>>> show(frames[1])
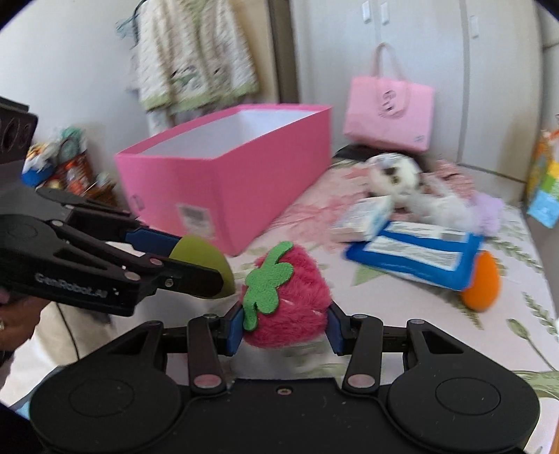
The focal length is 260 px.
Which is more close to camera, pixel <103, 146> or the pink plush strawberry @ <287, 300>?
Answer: pink plush strawberry @ <287, 300>
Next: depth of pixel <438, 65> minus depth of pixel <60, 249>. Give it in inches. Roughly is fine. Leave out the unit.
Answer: 23
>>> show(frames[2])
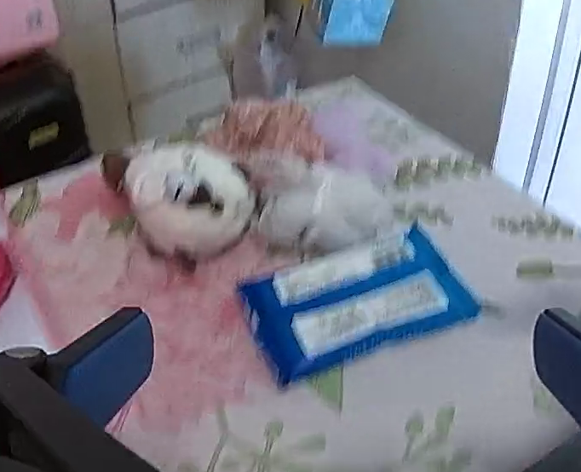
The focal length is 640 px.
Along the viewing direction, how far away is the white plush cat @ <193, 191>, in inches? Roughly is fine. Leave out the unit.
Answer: 16
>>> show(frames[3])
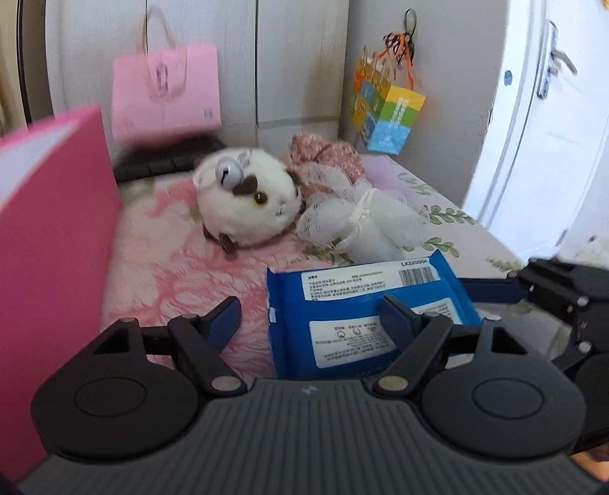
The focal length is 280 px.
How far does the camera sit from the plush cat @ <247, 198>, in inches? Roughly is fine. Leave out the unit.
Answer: 7
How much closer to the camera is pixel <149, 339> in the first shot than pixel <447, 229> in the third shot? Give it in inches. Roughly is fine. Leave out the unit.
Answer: 7
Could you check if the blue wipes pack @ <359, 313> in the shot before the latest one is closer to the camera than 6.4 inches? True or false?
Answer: false
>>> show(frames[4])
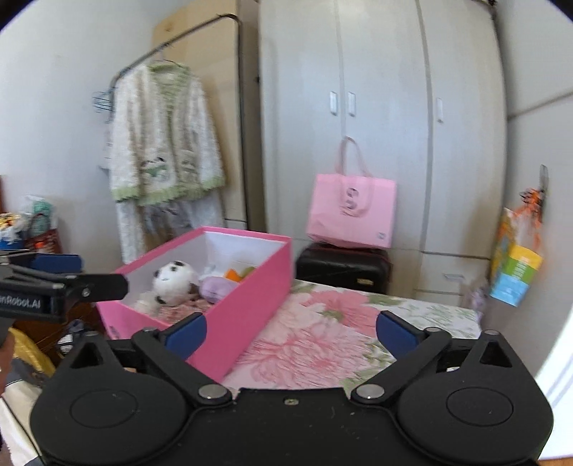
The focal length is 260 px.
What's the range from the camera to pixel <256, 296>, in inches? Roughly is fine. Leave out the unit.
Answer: 15
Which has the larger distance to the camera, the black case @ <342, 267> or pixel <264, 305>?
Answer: black case @ <342, 267>
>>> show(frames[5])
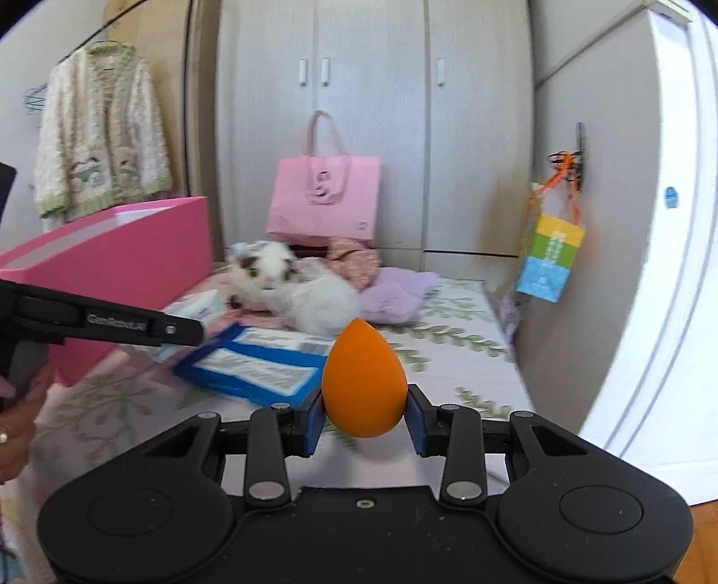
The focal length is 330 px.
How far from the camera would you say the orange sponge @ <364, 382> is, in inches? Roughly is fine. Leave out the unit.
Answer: 5
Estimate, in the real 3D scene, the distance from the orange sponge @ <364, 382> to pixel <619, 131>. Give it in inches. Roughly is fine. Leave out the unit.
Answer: 27
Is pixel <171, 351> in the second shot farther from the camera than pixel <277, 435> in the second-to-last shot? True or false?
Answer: true
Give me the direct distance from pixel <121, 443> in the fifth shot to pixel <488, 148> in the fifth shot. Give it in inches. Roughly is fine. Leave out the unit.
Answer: 44
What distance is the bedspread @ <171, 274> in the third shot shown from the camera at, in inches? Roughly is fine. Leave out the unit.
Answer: 8
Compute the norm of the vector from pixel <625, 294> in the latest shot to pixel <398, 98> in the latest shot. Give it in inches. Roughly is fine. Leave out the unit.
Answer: 33
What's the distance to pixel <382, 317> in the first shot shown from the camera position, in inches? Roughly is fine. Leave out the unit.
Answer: 8
